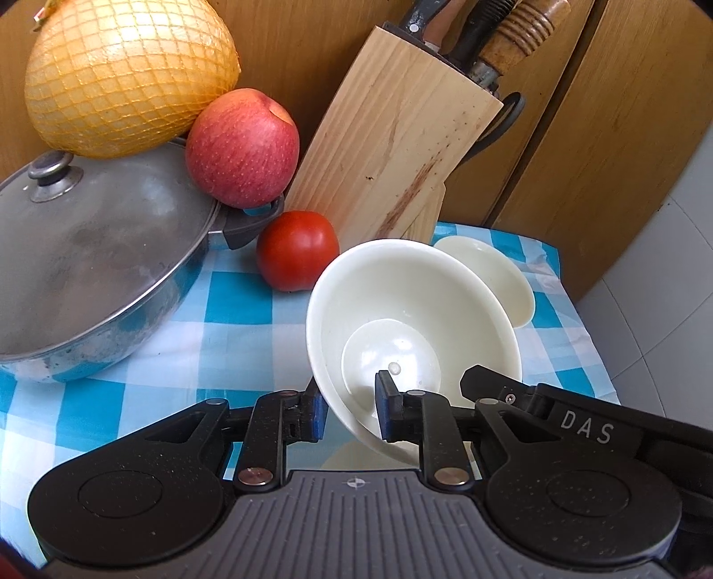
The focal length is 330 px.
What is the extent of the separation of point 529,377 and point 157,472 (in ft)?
1.049

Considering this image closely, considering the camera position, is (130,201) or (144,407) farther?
(130,201)

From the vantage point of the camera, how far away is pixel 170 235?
0.818 feet

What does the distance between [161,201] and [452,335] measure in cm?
26.7

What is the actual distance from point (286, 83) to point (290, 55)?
2.8 centimetres

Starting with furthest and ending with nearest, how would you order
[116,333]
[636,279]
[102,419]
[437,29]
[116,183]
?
[636,279]
[116,183]
[437,29]
[102,419]
[116,333]

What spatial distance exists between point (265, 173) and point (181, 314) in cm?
13.3

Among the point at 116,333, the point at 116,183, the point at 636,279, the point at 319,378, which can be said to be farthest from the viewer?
the point at 636,279

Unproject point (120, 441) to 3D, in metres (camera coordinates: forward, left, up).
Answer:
(0.063, 0.059, -0.035)

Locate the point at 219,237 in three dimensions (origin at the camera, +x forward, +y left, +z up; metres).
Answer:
(0.225, 0.099, 0.046)

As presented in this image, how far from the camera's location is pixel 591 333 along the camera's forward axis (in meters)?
0.606

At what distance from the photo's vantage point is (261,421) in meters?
0.083

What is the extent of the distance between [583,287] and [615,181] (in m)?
0.283

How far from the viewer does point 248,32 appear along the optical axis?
0.205m

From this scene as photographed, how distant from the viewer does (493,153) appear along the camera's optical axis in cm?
34.2

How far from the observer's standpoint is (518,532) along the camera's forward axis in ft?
0.135

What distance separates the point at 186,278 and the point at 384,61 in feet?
0.656

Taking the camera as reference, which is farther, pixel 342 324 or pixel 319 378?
pixel 342 324

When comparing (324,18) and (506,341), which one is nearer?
(506,341)

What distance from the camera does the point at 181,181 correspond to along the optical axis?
25.3cm

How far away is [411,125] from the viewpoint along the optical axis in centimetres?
22.2

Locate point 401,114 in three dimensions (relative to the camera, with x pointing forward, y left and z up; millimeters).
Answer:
(216, -33, 138)

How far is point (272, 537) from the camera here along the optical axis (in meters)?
0.044
